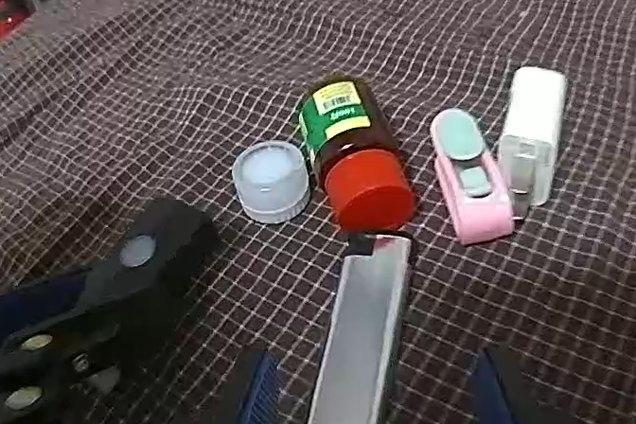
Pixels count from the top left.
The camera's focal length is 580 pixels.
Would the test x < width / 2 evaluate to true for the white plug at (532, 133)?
No.

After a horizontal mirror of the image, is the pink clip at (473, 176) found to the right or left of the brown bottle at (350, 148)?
Left.

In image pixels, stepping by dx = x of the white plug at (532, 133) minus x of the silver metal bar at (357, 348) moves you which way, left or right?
Right.

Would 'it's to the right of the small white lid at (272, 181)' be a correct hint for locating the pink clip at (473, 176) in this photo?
Yes.

